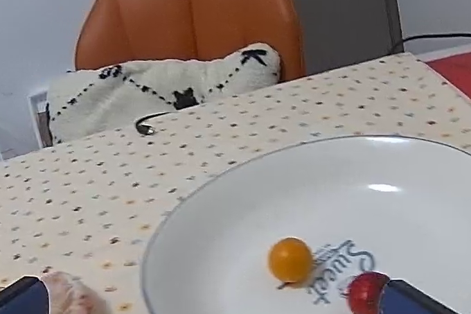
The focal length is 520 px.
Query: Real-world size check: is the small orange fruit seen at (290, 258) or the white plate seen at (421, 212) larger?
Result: white plate
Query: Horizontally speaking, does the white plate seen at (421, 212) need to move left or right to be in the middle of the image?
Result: left
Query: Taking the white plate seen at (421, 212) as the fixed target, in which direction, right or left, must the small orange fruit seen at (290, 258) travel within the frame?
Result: right
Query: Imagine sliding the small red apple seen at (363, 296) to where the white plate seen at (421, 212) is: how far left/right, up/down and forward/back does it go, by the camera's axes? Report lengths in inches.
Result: right by 2.1; up by 1.3; forward by 2.4
